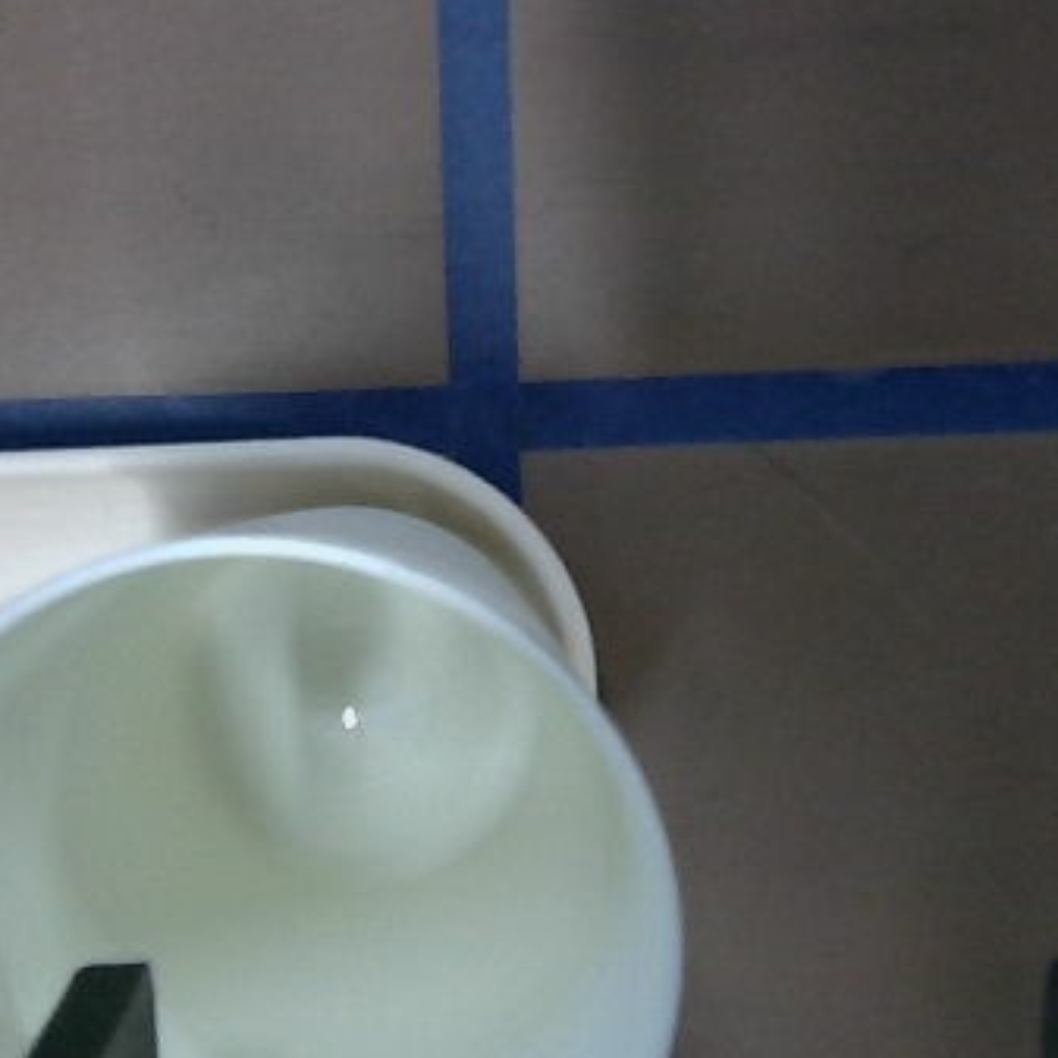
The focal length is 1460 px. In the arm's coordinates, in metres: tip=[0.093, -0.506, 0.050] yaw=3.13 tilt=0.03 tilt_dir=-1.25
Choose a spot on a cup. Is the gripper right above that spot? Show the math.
Cup: pixel (287, 761)
Where the gripper would land: (613, 992)
Error right in the picture: about -0.044 m
Error up in the picture: about 0.012 m
Picture right, in the arm's axes = (cos(yaw), sin(yaw)) = (cos(3.13), sin(3.13)) = (-1.000, 0.012)
Picture up, in the arm's axes = (-sin(yaw), cos(yaw)) = (-0.012, -1.000)
Move = error right * picture right + error up * picture up = -0.044 * (-1.000, 0.012) + 0.012 * (-0.012, -1.000) = (0.044, -0.013) m
New position = tip + move = (0.093, -0.506) + (0.044, -0.013) = (0.137, -0.519) m
Distance to move = sqrt(0.044^2 + (-0.013)^2) = 0.046 m
Lined up (within 0.02 m)? 0.046 >= 0.02, so no
